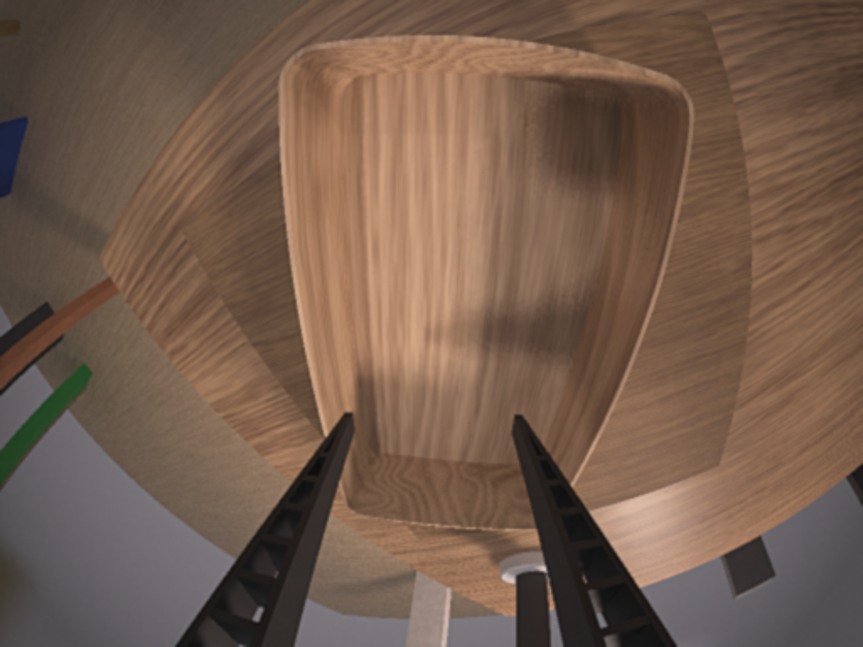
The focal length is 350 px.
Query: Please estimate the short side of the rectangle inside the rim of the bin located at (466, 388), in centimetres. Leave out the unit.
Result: 15.0
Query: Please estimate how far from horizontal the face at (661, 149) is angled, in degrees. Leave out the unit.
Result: 90
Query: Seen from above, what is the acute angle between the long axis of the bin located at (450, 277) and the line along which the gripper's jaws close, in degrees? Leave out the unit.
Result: 89
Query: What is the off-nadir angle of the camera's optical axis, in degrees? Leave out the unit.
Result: 31
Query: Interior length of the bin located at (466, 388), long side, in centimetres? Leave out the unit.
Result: 28.2
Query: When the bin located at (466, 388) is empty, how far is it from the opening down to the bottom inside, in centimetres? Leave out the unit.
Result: 6.5
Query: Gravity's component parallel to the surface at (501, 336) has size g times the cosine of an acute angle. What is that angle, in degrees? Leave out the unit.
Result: 90
